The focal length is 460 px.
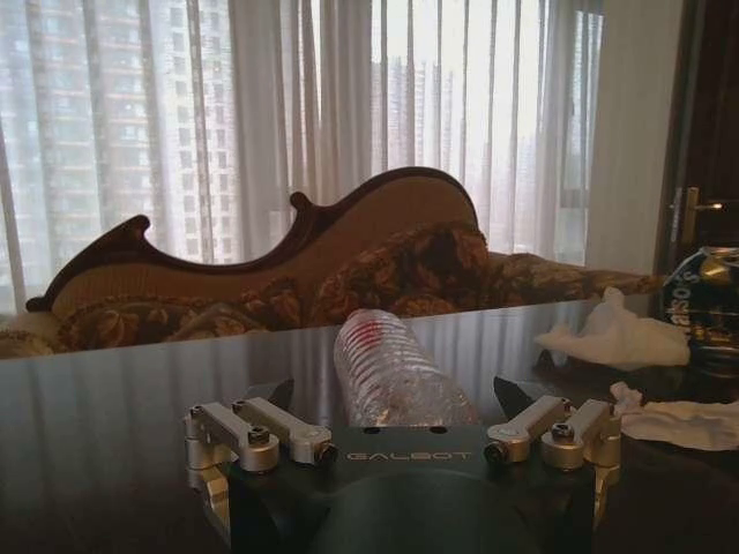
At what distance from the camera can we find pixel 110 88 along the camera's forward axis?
1.95m

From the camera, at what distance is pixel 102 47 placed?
6.275 feet

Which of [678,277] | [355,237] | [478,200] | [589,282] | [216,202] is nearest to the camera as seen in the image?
[678,277]

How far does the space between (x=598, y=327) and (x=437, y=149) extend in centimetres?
235.9

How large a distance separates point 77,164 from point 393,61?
5.298ft

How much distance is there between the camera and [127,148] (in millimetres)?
2007

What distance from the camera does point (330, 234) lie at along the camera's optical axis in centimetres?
178.3

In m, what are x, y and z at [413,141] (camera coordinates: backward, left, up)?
(-2.545, -0.231, 0.784)

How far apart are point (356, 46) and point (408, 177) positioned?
3.145ft

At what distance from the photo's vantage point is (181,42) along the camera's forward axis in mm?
2023

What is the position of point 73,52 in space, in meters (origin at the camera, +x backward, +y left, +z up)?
(-1.879, 1.247, 0.954)

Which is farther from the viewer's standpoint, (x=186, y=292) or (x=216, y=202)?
(x=216, y=202)

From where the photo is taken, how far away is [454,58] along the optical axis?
256.3 centimetres

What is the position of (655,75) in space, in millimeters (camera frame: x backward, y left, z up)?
(-2035, -1271, 927)

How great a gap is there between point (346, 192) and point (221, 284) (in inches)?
41.05

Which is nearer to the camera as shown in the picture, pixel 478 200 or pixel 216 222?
pixel 216 222

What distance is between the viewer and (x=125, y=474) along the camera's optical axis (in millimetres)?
232

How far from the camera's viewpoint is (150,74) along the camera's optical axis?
2.00 meters

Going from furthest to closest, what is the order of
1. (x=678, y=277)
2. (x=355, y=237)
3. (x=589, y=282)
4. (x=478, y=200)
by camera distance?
(x=478, y=200) > (x=355, y=237) > (x=589, y=282) > (x=678, y=277)

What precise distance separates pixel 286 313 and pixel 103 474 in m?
1.30

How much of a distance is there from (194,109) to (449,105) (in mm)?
1378

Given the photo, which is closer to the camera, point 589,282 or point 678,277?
point 678,277

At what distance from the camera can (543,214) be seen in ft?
9.69
